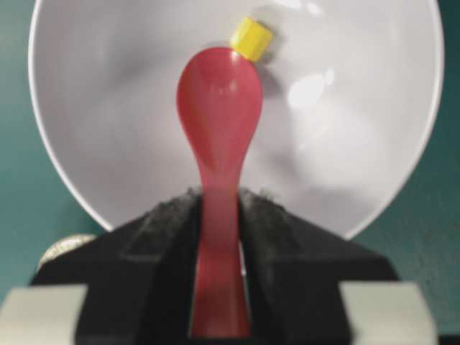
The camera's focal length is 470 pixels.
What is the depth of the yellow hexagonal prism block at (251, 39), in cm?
22.2
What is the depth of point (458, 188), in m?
0.23
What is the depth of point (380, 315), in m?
0.07
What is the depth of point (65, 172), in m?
0.18
